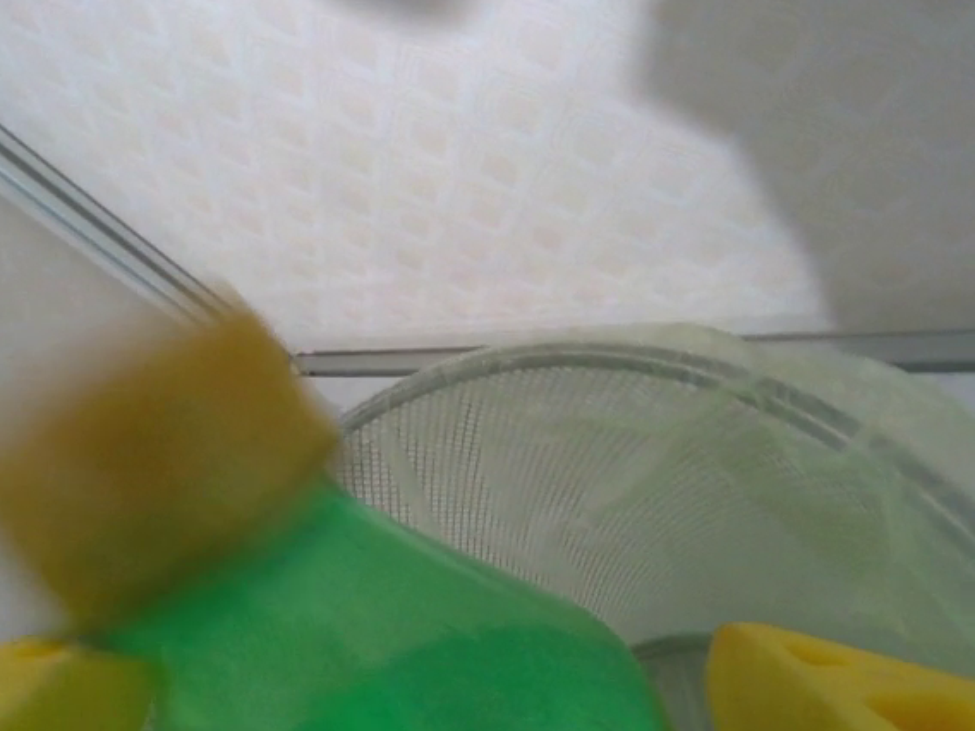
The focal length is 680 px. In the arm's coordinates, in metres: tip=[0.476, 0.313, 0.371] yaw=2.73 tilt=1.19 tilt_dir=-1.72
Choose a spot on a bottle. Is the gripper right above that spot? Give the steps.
Bottle: at (411, 664)
Where the gripper would land: (429, 654)
Error right in the image ≈ -0.001 m
Error up in the image ≈ -0.002 m
Image right, in the arm's axes = (cos(yaw), sin(yaw)) = (cos(2.73), sin(2.73)) = (-0.916, 0.400)
Image up, in the arm's axes = (-sin(yaw), cos(yaw)) = (-0.400, -0.916)
Move = error right × image right + error up × image up = -0.001 × (-0.916, 0.400) + (-0.002) × (-0.400, -0.916) = (0.002, 0.001) m
New position = tip + move = (0.476, 0.313) + (0.002, 0.001) = (0.478, 0.314) m
Distance to move = √(0.002² + 0.001²) = 0.002 m
Lined up (within 0.02 m)? 0.002 < 0.02, so yes
